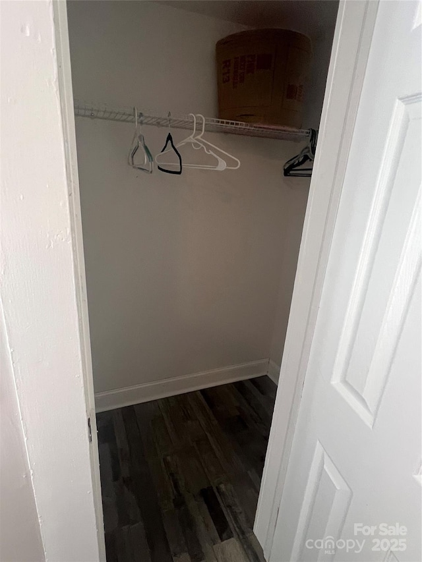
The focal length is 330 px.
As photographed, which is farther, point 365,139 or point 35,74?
point 365,139

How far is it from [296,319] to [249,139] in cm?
122

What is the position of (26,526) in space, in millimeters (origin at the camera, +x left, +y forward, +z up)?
(414, 741, -549)

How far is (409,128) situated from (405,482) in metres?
0.70

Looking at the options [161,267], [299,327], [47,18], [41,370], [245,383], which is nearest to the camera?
[47,18]

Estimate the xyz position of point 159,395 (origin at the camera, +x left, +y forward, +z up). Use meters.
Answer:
(0.34, 2.21, -0.77)

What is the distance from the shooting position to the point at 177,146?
1.68 meters

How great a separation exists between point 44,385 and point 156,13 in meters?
1.68

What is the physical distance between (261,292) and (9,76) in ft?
6.40

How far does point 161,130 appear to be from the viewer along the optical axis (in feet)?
5.45

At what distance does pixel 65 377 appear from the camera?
0.63 metres

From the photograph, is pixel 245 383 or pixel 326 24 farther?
pixel 245 383

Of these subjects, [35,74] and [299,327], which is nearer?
[35,74]

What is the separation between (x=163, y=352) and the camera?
2.14m

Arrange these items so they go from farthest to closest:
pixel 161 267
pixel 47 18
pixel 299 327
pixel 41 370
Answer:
pixel 161 267
pixel 299 327
pixel 41 370
pixel 47 18

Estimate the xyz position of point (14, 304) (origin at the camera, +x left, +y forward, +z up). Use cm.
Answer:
(33, 55, -4)

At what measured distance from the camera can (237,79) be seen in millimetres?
1535

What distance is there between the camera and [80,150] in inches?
61.7

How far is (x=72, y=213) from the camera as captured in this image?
1.84 ft

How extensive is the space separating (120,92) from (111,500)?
1901mm

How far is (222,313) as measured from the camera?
2.20 m

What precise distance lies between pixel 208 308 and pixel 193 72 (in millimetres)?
1311

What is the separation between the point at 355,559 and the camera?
2.71 feet
